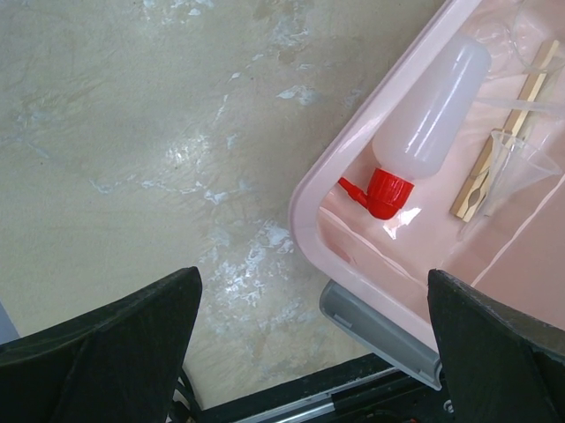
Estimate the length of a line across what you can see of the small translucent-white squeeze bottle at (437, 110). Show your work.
True size ~ 14.9 cm
Opposite edges: (365, 206), (485, 48)
Apparent size = sqrt((485 - 365)**2 + (206 - 48)**2) = 198 px
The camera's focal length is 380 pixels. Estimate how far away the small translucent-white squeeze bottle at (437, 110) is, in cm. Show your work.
Distance = focal length * true size / apparent size = 380 * 14.9 / 198 = 28.6 cm
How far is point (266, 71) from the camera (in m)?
0.305
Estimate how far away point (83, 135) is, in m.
0.290
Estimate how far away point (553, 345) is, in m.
0.075
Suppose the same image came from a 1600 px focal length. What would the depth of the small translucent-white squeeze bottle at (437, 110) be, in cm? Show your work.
Distance = focal length * true size / apparent size = 1600 * 14.9 / 198 = 120.4 cm
